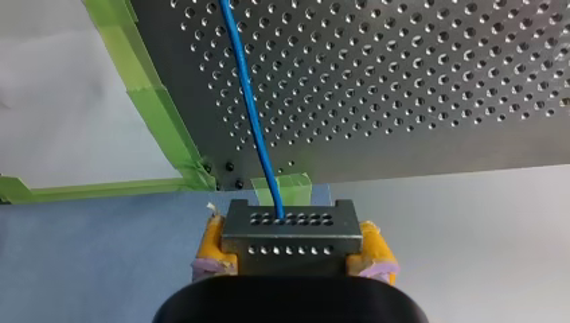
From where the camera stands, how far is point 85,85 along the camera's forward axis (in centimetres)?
41.4

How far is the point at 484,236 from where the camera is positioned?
582 mm

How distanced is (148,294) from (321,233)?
64.2cm

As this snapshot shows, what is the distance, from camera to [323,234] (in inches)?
4.61

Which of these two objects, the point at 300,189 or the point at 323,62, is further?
the point at 300,189

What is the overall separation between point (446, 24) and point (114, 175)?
1.352ft

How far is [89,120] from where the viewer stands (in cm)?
44.8

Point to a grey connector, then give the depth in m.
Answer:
(289, 226), 0.120 m

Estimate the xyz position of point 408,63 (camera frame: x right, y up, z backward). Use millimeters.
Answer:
(103, 93, -346)

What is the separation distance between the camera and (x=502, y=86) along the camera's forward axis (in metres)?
0.349

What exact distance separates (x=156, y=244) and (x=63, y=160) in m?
0.206

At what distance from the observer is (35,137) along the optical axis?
0.487 metres

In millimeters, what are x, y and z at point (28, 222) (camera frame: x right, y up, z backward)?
(-407, -79, -641)

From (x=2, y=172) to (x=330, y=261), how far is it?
58.9cm

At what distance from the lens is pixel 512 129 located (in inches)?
14.91

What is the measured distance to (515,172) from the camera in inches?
19.10

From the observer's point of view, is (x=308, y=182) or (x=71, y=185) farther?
(x=71, y=185)

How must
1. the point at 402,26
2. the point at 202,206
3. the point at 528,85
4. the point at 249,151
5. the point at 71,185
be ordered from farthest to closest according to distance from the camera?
the point at 202,206
the point at 71,185
the point at 249,151
the point at 528,85
the point at 402,26
